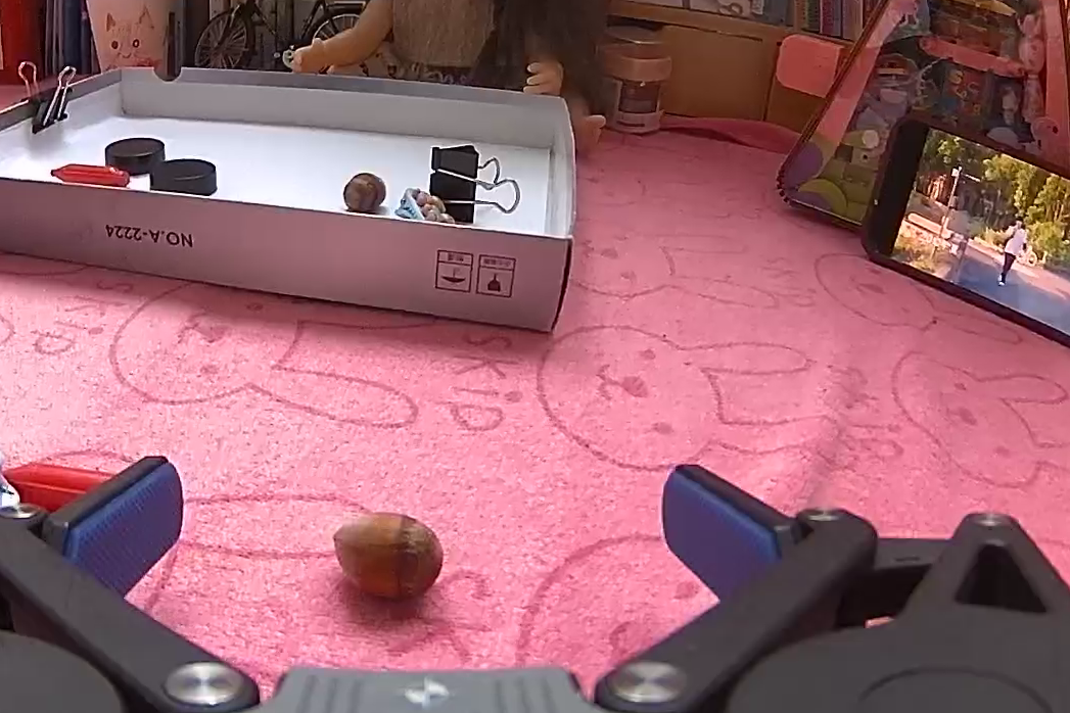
- Moving sideways, through which edge could the phone leave the frame only after the longer trip: right or left?
Options: left | right
- left
- If you cropped inward from the left edge of this photo, which would be cut off first, the brown nut at 389,556 or the phone?
Options: the phone | the brown nut
- the brown nut
- With only the camera's flash lighting them and equally reflective surfaces, which should I tell someone will look brighter, the phone or the brown nut at 389,556?
Options: the brown nut | the phone
- the brown nut
- Suppose you list the objects from nearest to farthest relative to the camera. Is the brown nut at 389,556 listed earlier than the phone?
Options: yes | no
- yes
